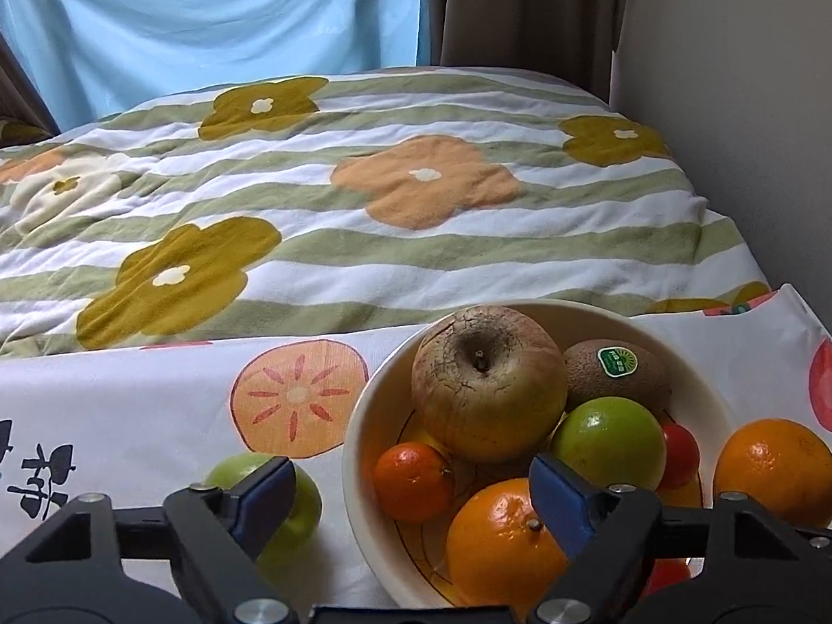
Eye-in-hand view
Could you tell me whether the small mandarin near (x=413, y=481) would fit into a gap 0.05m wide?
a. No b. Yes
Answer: b
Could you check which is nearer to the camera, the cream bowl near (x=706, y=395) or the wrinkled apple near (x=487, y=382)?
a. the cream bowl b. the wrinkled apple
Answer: b
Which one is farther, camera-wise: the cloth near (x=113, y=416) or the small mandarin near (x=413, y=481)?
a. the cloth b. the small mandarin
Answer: a
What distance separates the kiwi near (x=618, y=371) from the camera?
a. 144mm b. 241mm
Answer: b
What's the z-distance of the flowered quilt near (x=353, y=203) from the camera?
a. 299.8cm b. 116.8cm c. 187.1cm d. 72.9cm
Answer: d
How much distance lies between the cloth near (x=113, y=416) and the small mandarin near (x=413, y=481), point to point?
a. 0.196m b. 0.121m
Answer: a
